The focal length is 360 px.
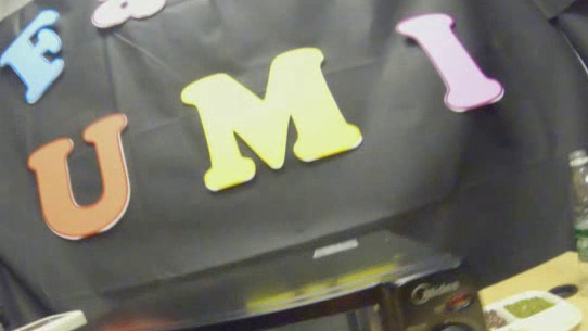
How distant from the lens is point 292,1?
84.9 centimetres

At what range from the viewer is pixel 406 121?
29.39 inches

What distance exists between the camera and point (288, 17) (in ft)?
2.76

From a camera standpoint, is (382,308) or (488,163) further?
(488,163)

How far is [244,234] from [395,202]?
0.33 metres

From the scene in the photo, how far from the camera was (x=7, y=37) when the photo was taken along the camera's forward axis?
2.749 ft

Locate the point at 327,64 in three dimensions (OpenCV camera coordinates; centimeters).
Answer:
(8.5, -27.4, 80.5)

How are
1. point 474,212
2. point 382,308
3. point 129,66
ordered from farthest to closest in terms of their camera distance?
1. point 129,66
2. point 474,212
3. point 382,308

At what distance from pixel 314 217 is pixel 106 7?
92.0 cm

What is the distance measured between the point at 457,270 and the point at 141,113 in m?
0.80

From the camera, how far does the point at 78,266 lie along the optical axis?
2.352 ft

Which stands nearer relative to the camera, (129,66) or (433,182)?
(433,182)

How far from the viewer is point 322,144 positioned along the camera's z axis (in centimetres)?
75.6

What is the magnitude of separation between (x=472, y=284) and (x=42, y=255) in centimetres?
94.6

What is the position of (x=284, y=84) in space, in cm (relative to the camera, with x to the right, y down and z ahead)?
(-1.6, -21.6, 80.0)

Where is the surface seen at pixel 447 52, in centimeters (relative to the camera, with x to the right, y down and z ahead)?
(38.5, -32.6, 76.6)

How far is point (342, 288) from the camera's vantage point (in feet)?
0.71

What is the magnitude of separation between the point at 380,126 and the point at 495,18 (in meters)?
0.55

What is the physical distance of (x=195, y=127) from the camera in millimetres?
792

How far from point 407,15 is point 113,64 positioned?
30.90 inches

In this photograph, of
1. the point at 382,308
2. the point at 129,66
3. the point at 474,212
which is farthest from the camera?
the point at 129,66

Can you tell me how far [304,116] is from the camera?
77.6cm
